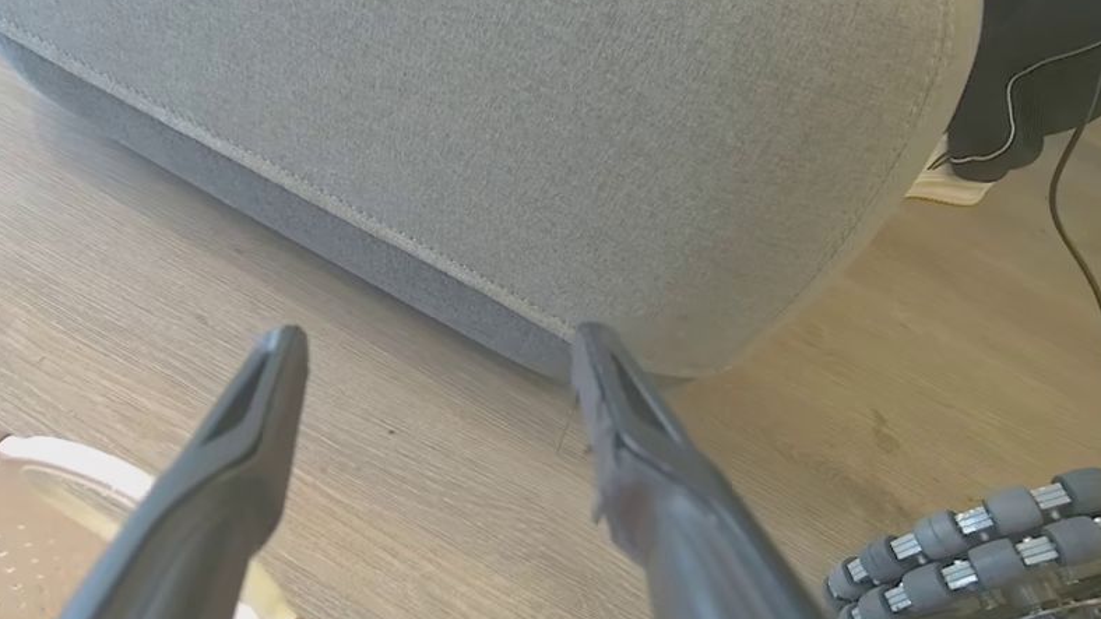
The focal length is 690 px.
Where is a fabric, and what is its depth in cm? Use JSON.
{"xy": [559, 23], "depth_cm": 27.6}
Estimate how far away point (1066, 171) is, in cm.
104.6
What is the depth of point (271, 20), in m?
0.330
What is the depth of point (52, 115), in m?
0.544
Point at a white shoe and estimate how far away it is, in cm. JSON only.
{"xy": [945, 190], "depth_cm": 85.0}
